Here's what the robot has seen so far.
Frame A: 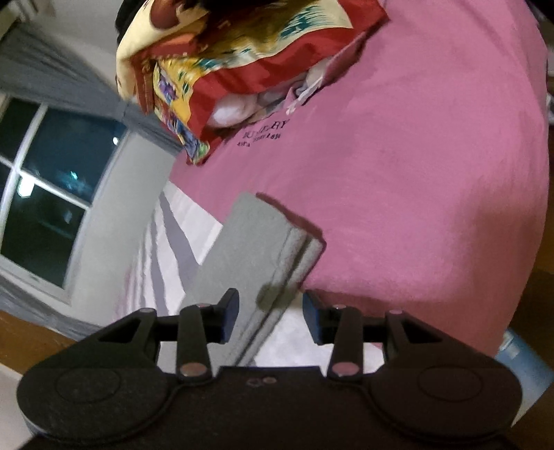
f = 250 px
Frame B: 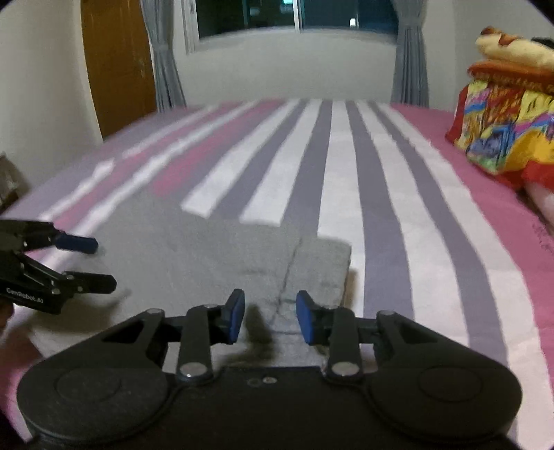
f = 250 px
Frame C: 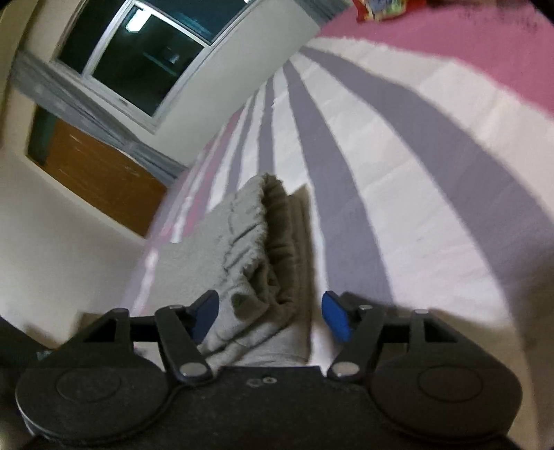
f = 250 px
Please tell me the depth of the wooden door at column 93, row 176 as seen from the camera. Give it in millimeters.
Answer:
2054 mm.
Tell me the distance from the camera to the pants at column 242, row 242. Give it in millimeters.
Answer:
199 mm.
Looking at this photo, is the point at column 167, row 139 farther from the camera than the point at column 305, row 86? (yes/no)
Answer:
Yes.
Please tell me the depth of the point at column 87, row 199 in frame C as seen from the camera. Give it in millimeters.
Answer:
2204 mm.
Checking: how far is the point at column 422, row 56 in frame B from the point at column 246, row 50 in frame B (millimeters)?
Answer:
1277 mm.
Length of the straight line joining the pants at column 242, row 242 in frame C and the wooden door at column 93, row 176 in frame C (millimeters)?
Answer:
2588 mm.
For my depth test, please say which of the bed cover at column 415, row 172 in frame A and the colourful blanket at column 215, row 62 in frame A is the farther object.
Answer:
The colourful blanket.
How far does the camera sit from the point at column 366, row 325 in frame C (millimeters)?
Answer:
81 mm.
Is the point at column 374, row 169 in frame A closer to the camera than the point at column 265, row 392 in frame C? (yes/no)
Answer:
No.
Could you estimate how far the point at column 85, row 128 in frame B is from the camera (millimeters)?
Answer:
1852 mm.
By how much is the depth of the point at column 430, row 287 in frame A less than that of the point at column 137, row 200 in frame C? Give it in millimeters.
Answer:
2161 mm.
